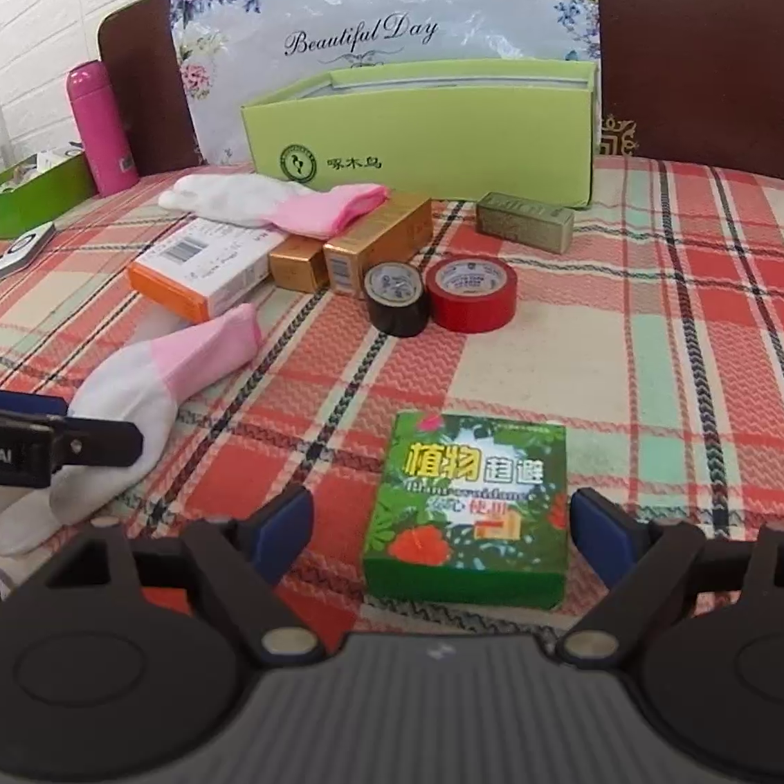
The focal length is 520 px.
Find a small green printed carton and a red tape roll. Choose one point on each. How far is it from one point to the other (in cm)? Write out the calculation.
Small green printed carton: at (473, 509), depth ≈ 13.3 cm
Red tape roll: at (473, 294), depth ≈ 24.5 cm
Offset across the image ≈ 7.3 cm
Depth offset = 24.5 - 13.3 = 11.2 cm
Total distance = √(offset across the image² + depth offset²) = √(7.3² + 11.2²) = 13.4 cm
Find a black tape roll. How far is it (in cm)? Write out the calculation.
Pixel: (396, 302)
Edge pixels: (367, 305), (427, 294)
Apparent size = √((427 - 367)² + (305 - 294)²) = 61 px
Actual size ≈ 2.9 cm
Distance = focal length · actual size / apparent size = 520 · 2.9 / 61 = 24.7 cm
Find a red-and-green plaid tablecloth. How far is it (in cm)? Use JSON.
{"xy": [749, 307], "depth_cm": 25.3}
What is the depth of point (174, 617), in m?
0.056
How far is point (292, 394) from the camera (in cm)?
22.7
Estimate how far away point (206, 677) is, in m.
0.046
